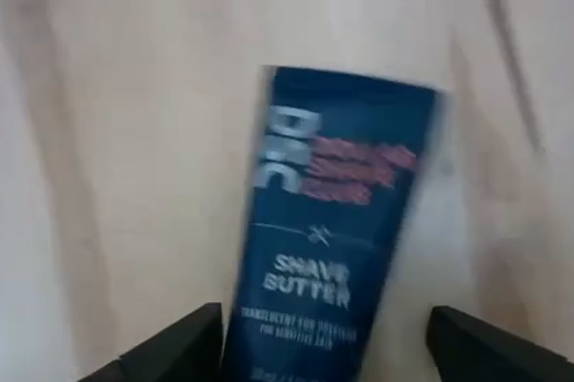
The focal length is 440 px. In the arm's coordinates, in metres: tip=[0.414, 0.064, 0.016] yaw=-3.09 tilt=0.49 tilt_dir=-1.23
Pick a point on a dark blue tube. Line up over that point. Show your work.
Dark blue tube: pixel (319, 270)
Going straight down, the gripper lands at: (330, 323)
Error right in the picture ≈ -0.001 m
Error up in the picture ≈ 0.012 m
Picture right, in the arm's axes = (cos(yaw), sin(yaw)) = (cos(-3.09), sin(-3.09)) = (-0.999, -0.052)
Picture up, in the arm's axes = (-sin(yaw), cos(yaw)) = (0.052, -0.999)
Move = error right × picture right + error up × picture up = -0.001 × (-0.999, -0.052) + 0.012 × (0.052, -0.999) = (0.002, -0.012) m
New position = tip + move = (0.414, 0.064) + (0.002, -0.012) = (0.416, 0.052) m
Length of the move = √(0.002² + (-0.012)²) = 0.012 m
Lined up already (within 0.02 m)? 0.012 < 0.02, so yes
